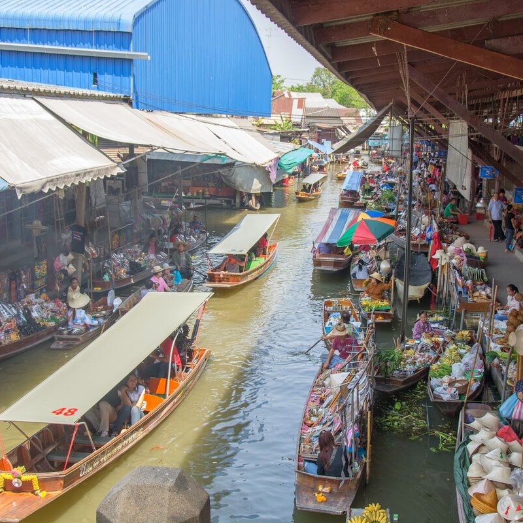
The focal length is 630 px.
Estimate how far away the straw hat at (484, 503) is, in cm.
673.0
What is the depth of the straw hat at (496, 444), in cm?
773.4
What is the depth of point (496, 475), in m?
7.055
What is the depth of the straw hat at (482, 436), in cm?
799.6
